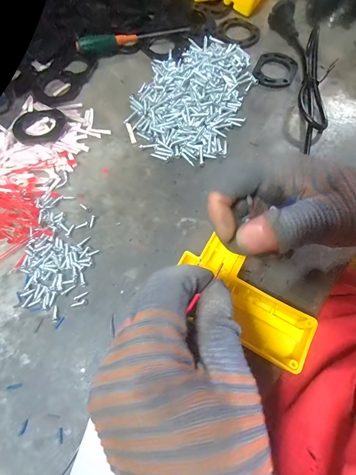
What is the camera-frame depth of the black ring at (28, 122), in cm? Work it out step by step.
Opposite edges: (12, 125), (67, 122)
True size across the view ≈ 6.3 cm
Size in the image = √((67 - 12)² + (125 - 122)²) = 55 px
Focal length ≈ 270 px
Depth = focal length × true size / size in the image = 270 × 6.3 / 55 = 30.9 cm
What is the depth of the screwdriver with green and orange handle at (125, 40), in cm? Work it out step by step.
Opposite edges: (75, 41), (188, 31)
True size across the view ≈ 14.8 cm
Size in the image = √((188 - 75)² + (41 - 31)²) = 113 px
Depth = focal length × true size / size in the image = 270 × 14.8 / 113 = 35.4 cm
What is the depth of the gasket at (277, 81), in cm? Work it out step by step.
Opposite edges: (252, 70), (297, 70)
True size across the view ≈ 5.6 cm
Size in the image = 297 - 252 = 45 px
Depth = focal length × true size / size in the image = 270 × 5.6 / 45 = 33.6 cm
